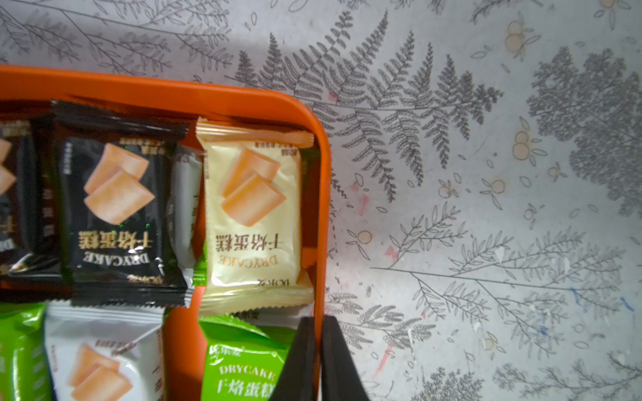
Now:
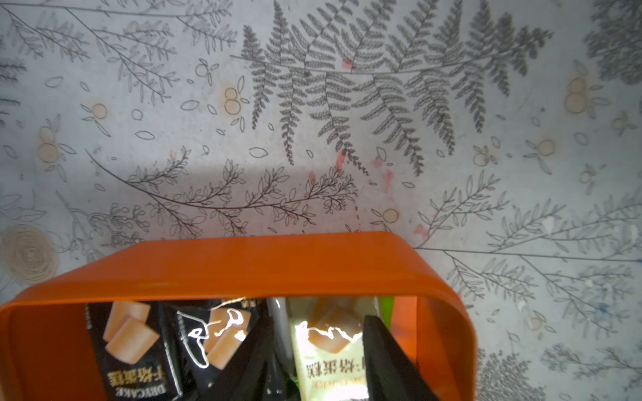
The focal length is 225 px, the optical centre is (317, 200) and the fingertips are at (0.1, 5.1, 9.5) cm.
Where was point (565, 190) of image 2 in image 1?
[513, 225]
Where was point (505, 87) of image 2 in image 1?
[466, 132]
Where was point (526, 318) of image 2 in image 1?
[481, 338]
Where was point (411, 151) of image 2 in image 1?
[385, 179]
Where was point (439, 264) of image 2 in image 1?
[406, 285]
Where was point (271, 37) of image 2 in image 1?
[265, 64]
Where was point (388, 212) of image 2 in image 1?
[362, 234]
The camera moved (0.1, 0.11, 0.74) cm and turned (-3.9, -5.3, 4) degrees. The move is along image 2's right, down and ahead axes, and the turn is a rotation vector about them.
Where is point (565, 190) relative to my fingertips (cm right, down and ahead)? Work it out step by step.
In image 1: (513, 225)
Lens distortion: small
Without the rotation = (513, 225) rotated by (3.9, 5.3, -4) degrees = (553, 195)
Parallax in x = 553 - 565 = -12 px
Pixels from centre = 553 - 317 = 236 px
Depth = (focal length * move right - pixels from centre * move ahead) / parallax = (225 * 0.1 - 236 * 0.74) / (-12) = (22.5 - 174.64) / (-12) = -152.14 / (-12) = 12.7 cm
Right of the camera = (x - centre x) * depth / focal length = (565 - 317) * 12.7 / 225 = 14.0 cm
Down from the camera = (y - centre y) * depth / focal length = (190 - 200) * 12.7 / 225 = -0.6 cm
Offset = (right, down, depth) - fingertips = (14.0, -0.6, 12.7) - (0.1, 5.1, 9.5) = (13.9, -5.7, 3.2) cm
Between the fingers? no
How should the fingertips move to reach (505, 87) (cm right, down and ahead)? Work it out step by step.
In image 1: (466, 132)
Lens distortion: small, but non-square pixels can throw off triangulation
Depth ≈ 11.8 cm
Right of the camera ≈ 9.9 cm
Down from the camera ≈ -5.5 cm
Offset = (right, down, depth) - fingertips = (9.9, -5.5, 11.8) - (0.1, 5.1, 9.5) = (9.8, -10.6, 2.3) cm
Between the fingers? no
